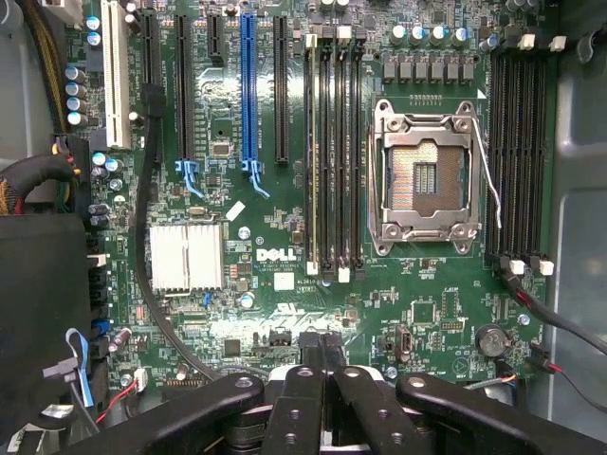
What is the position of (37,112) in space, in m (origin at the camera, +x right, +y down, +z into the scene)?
(-0.156, -0.071, 0.218)

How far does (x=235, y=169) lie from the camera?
9.65 inches

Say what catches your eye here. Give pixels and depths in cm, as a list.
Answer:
- motherboard (285, 284): 25.2 cm

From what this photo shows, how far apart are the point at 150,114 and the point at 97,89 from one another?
52 millimetres

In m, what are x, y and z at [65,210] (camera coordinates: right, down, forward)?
(-0.138, -0.012, 0.216)

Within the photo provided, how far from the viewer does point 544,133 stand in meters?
0.25

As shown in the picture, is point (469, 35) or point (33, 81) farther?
point (469, 35)

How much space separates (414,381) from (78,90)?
248 millimetres

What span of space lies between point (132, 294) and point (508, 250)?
0.26 m

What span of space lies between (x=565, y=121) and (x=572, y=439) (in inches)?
9.48

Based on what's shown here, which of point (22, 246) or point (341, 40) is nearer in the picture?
point (22, 246)

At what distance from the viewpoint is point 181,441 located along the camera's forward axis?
82 millimetres

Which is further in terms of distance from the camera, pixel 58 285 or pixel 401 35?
pixel 401 35

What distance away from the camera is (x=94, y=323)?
9.47 inches

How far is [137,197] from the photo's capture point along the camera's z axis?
0.23m

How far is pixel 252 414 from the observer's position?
0.10 m

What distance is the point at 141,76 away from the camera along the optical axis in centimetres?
23.7

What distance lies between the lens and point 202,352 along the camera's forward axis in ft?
0.83
